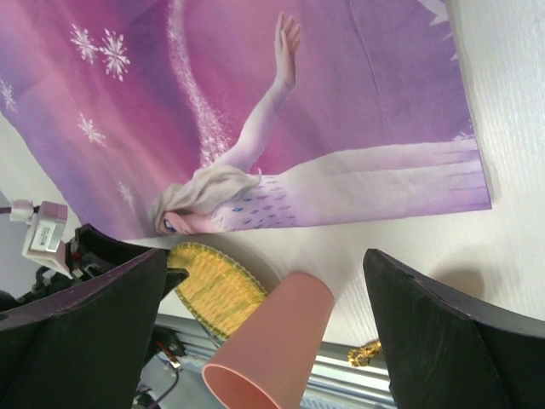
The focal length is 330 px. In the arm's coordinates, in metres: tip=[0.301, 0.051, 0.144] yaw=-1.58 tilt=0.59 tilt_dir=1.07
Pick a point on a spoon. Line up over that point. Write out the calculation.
Spoon: pixel (368, 351)
Going straight down, the gripper lands at: (356, 148)
Offset right in the picture ≈ 0.049 m
Offset up in the picture ≈ -0.231 m
Picture right, in the arm's axes = (cos(yaw), sin(yaw)) = (cos(-1.58), sin(-1.58)) = (-0.009, -1.000)
Picture up, in the arm's axes = (-sin(yaw), cos(yaw)) = (1.000, -0.009)
Move = offset right × picture right + offset up × picture up = 0.049 × (-0.009, -1.000) + (-0.231) × (1.000, -0.009) = (-0.231, -0.047) m
Target = tip + move = (0.301, 0.051) + (-0.231, -0.047) = (0.070, 0.004) m
Length of the move = √((-0.231)² + (-0.047)²) = 0.236 m
Lined up already (within 0.02 m)? 0.236 ≥ 0.02, so no
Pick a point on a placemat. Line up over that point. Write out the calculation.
Placemat: pixel (298, 111)
Going straight down, the gripper lands at: (356, 148)
Offset right in the picture ≈ -0.047 m
Offset up in the picture ≈ 0.019 m
Picture right, in the arm's axes = (cos(yaw), sin(yaw)) = (cos(-1.58), sin(-1.58)) = (-0.009, -1.000)
Picture up, in the arm's axes = (-sin(yaw), cos(yaw)) = (1.000, -0.009)
Move = offset right × picture right + offset up × picture up = -0.047 × (-0.009, -1.000) + 0.019 × (1.000, -0.009) = (0.019, 0.047) m
Target = tip + move = (0.301, 0.051) + (0.019, 0.047) = (0.320, 0.098) m
Length of the move = √(0.019² + 0.047²) = 0.051 m
Lined up already (within 0.02 m)? 0.051 ≥ 0.02, so no
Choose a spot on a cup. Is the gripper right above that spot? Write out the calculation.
Cup: pixel (272, 341)
Going straight down, the gripper lands at: (356, 148)
Offset right in the picture ≈ -0.020 m
Offset up in the picture ≈ -0.145 m
Picture right, in the arm's axes = (cos(yaw), sin(yaw)) = (cos(-1.58), sin(-1.58)) = (-0.009, -1.000)
Picture up, in the arm's axes = (-sin(yaw), cos(yaw)) = (1.000, -0.009)
Move = offset right × picture right + offset up × picture up = -0.020 × (-0.009, -1.000) + (-0.145) × (1.000, -0.009) = (-0.145, 0.021) m
Target = tip + move = (0.301, 0.051) + (-0.145, 0.021) = (0.156, 0.072) m
Length of the move = √((-0.145)² + 0.021²) = 0.147 m
Lined up (within 0.02 m)? 0.147 ≥ 0.02, so no
